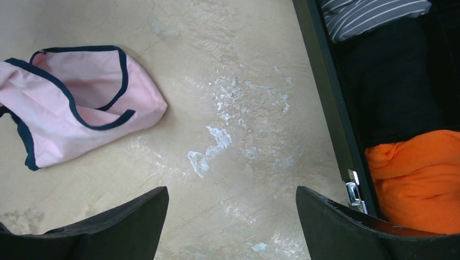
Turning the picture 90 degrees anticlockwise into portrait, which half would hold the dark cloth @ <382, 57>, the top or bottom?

Top.

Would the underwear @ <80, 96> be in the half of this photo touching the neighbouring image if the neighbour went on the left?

Yes.

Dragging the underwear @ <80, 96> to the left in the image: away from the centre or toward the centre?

Away from the centre.

